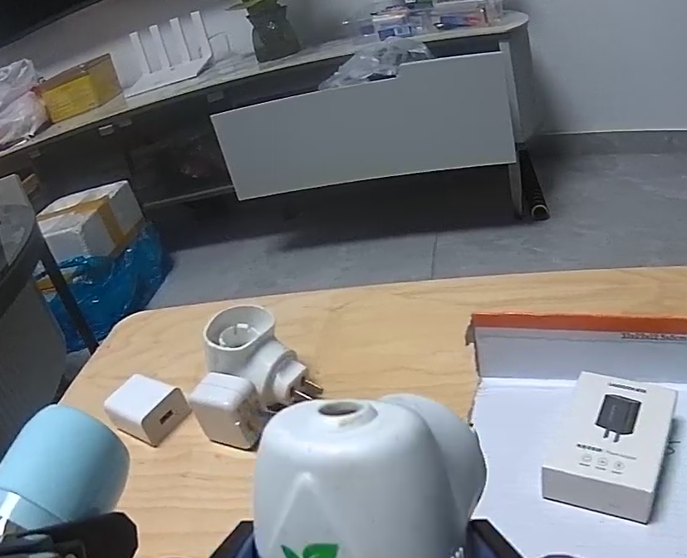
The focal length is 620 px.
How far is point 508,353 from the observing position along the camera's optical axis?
0.363 meters

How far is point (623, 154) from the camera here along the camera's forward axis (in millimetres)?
1572

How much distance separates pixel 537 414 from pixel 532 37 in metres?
1.382

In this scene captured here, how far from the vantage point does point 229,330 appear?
41.1cm

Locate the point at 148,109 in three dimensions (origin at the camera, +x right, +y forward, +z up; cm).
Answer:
(-45.0, 136.5, 40.8)

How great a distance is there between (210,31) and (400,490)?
1656 millimetres

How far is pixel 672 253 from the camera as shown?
1143mm

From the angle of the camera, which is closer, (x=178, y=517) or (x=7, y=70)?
(x=178, y=517)

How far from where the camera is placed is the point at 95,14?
5.142ft

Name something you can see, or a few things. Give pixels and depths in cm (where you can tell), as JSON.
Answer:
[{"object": "tray", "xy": [682, 555]}, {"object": "white bottle", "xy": [357, 519], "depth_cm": 10.1}]

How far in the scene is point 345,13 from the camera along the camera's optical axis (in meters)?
1.516

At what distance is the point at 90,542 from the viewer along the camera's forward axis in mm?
164

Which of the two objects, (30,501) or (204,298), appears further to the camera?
(204,298)

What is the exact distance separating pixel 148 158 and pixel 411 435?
4.932 ft

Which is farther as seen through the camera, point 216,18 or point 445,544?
point 216,18

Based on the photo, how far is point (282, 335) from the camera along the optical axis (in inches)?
18.95

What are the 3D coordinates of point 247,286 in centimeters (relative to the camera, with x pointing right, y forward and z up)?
(-21.5, 137.8, -1.3)
